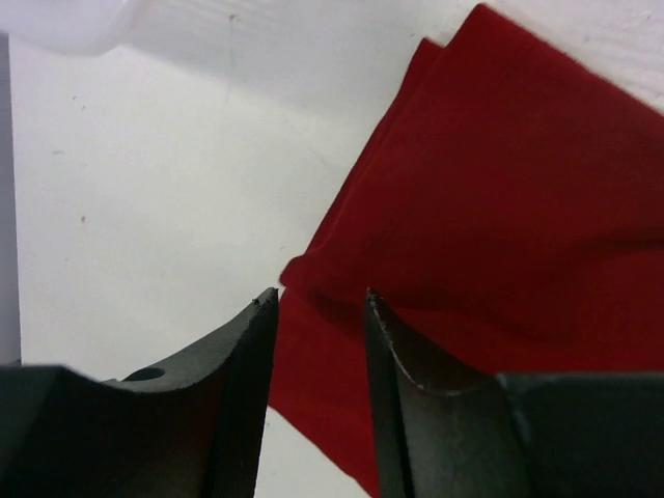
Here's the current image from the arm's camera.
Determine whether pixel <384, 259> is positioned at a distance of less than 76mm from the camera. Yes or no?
no
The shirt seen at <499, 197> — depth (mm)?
151
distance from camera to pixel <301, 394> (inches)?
8.9
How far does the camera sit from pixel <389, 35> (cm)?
16.2
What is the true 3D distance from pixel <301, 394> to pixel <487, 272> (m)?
0.127
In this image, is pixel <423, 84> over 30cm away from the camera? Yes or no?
no
